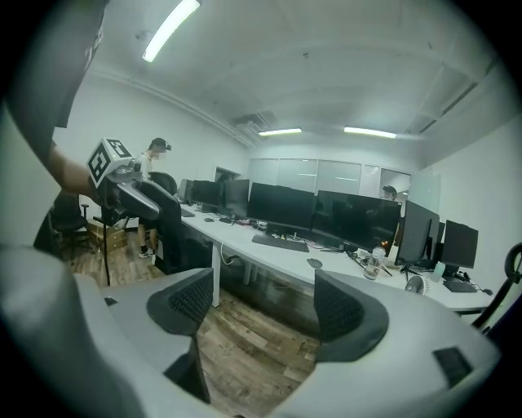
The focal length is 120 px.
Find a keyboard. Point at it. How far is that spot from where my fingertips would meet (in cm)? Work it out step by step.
Where the fingertips would meet: pixel (254, 267), depth ≈ 10.7 cm
Keyboard: pixel (280, 241), depth ≈ 92.6 cm
Forward = object depth - fingertip depth = 92.6 - 10.7 = 81.9 cm
Right of the fingertips ≈ 15.4 cm
Down from the fingertips ≈ 19.2 cm
Straight-line distance = sqrt(forward^2 + right^2 + down^2) = sqrt(81.9^2 + 15.4^2 + 19.2^2) = 85.5 cm
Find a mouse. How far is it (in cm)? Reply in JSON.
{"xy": [316, 264], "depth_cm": 63.1}
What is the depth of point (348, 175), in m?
2.802
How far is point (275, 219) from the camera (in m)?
1.016
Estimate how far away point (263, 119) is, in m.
3.126
